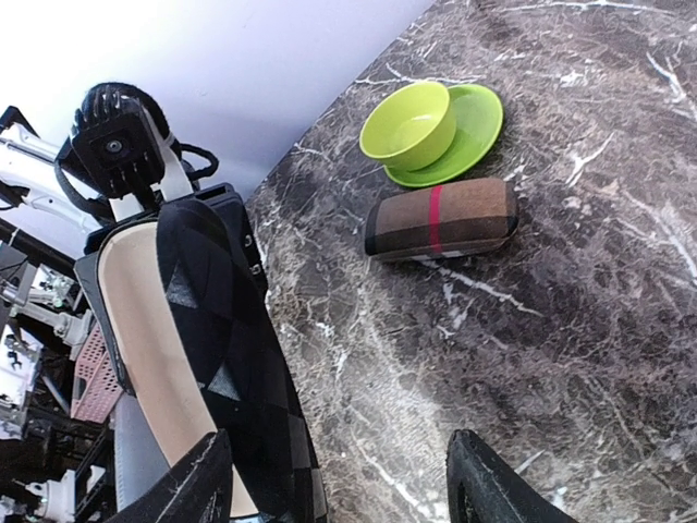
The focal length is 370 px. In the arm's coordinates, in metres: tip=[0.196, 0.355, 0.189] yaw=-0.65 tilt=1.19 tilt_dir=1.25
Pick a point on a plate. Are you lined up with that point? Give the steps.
Plate: at (477, 106)
Where the gripper would land if it went straight down: (511, 463)
Gap right in the picture ≈ 0.059 m (measured parallel to the ground, though from here the point appears left of the landing spot)
Gap up in the picture ≈ 0.342 m
Picture right, in the arm's axes = (cos(yaw), sin(yaw)) = (cos(-0.65), sin(-0.65)) = (0.796, -0.605)
Picture up, in the arm's axes = (-sin(yaw), cos(yaw)) = (0.605, 0.796)
Move = gap right × picture right + gap up × picture up = 0.059 × (0.796, -0.605) + 0.342 × (0.605, 0.796) = (0.254, 0.237) m
Goal = tip + move = (0.196, 0.355) + (0.254, 0.237) = (0.450, 0.592) m
Length of the move = √(0.254² + 0.237²) = 0.347 m
Lined up (within 0.02 m)? 0.347 ≥ 0.02, so no
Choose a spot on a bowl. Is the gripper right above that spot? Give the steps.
Bowl: at (422, 113)
Where the gripper would land if it went straight down: (511, 463)
Gap right in the picture ≈ -0.003 m
Gap up in the picture ≈ 0.364 m
Picture right, in the arm's axes = (cos(yaw), sin(yaw)) = (cos(-0.65), sin(-0.65)) = (0.796, -0.605)
Picture up, in the arm's axes = (-sin(yaw), cos(yaw)) = (0.605, 0.796)
Move = gap right × picture right + gap up × picture up = -0.003 × (0.796, -0.605) + 0.364 × (0.605, 0.796) = (0.218, 0.292) m
Goal = tip + move = (0.196, 0.355) + (0.218, 0.292) = (0.414, 0.647) m
Length of the move = √(0.218² + 0.292²) = 0.364 m
Lined up (within 0.02 m)? 0.364 ≥ 0.02, so no
